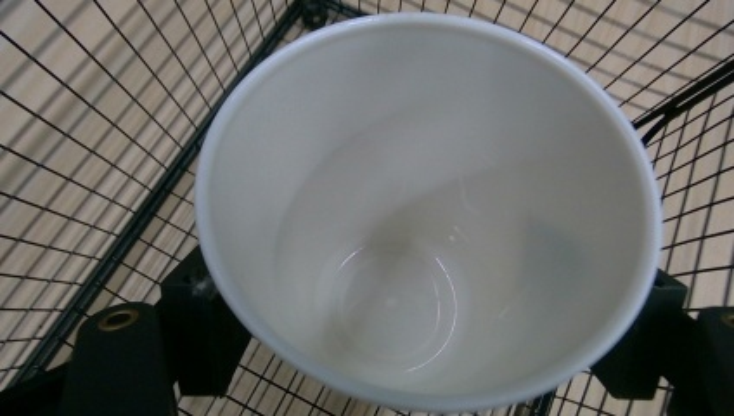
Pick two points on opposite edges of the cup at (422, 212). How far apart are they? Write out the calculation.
Physical size ≈ 6.1 cm
Endpoints: (196, 212), (660, 212)
Size in the image = 660 - 196 = 464 px
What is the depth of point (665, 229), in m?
0.202
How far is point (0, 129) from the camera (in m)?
0.195
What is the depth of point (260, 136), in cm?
6.4
